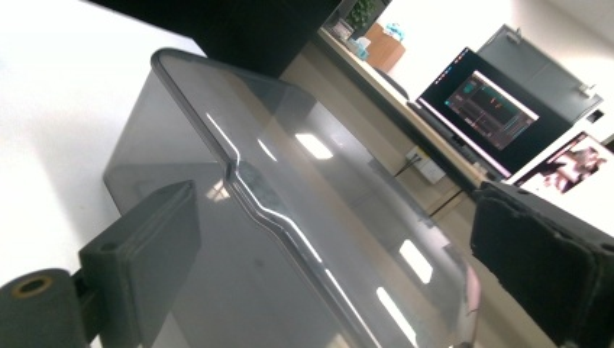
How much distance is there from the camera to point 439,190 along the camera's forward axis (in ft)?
4.409

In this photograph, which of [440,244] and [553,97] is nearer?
[440,244]

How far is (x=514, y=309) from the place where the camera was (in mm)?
1248

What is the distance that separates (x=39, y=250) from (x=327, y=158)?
0.172 metres

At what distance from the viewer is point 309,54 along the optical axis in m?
1.600

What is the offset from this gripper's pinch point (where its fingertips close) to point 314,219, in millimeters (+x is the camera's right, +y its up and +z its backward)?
(-5, -16, -39)

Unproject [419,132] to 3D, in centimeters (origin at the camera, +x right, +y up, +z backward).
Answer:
(37.0, 13.3, -103.1)

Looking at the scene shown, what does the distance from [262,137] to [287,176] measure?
0.101 ft

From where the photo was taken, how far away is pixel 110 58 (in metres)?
0.329

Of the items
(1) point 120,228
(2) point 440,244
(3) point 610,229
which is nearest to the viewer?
(1) point 120,228

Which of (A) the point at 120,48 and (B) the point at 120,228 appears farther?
(A) the point at 120,48

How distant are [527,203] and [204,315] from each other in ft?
0.517

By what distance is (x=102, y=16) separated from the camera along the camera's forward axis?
384 mm

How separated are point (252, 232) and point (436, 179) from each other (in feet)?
4.322

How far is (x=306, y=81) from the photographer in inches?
63.85

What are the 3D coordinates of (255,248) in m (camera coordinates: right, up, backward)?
(-0.023, -0.035, -0.146)

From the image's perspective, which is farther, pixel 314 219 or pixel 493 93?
pixel 493 93

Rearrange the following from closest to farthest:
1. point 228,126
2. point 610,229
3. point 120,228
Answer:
1. point 120,228
2. point 228,126
3. point 610,229

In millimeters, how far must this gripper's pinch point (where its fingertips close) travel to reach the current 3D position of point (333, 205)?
64

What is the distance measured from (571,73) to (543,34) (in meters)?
0.479

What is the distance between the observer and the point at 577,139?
1.340 meters

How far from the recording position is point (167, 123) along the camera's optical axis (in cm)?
17.6

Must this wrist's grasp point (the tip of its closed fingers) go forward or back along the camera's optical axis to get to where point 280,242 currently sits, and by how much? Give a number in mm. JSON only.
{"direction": "forward", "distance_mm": 23}

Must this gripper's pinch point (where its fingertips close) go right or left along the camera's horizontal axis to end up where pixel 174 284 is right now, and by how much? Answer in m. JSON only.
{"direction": "left", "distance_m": 0.041}

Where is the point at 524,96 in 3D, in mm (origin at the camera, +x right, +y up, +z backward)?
(1010, 355, -1443)

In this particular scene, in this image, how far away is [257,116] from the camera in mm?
196

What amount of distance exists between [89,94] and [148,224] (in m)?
0.265
